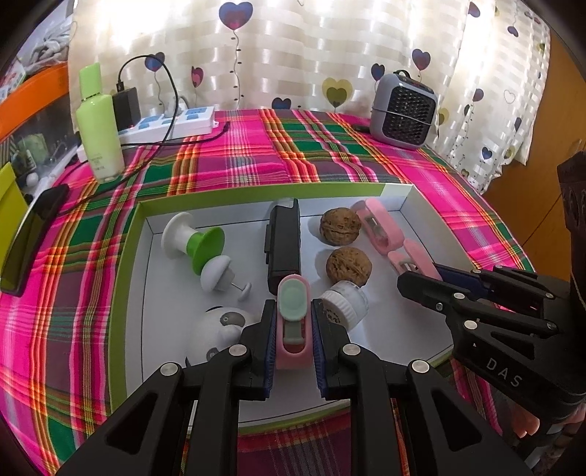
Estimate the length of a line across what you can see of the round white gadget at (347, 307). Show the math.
Real span ≈ 2.5 cm
Edges: (331, 287), (359, 322)
Span in pixels = √((359 − 331)² + (322 − 287)²) = 45 px
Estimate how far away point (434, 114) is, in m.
0.286
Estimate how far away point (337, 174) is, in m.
0.241
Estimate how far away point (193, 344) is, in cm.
9.8
